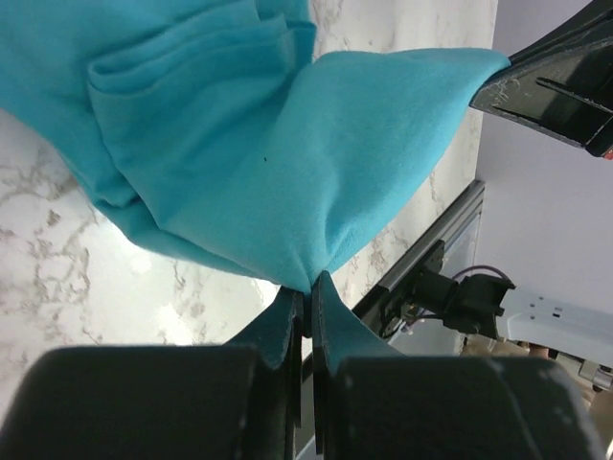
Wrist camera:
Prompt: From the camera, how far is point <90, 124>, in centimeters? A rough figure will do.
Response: About 19 centimeters

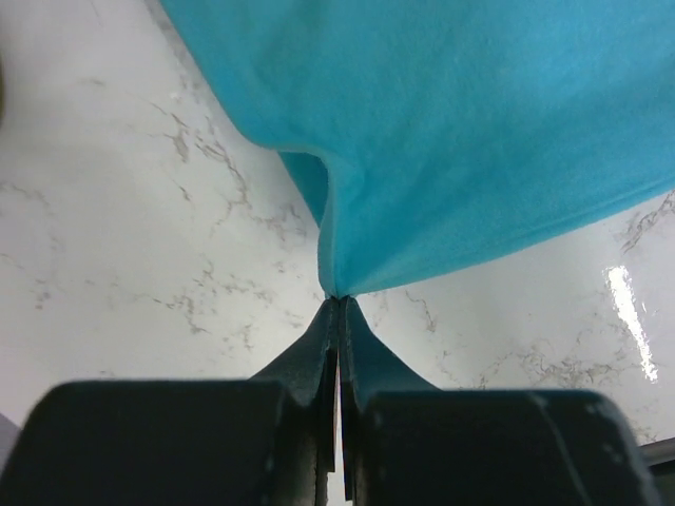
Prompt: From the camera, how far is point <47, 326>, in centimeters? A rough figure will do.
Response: About 23 centimeters

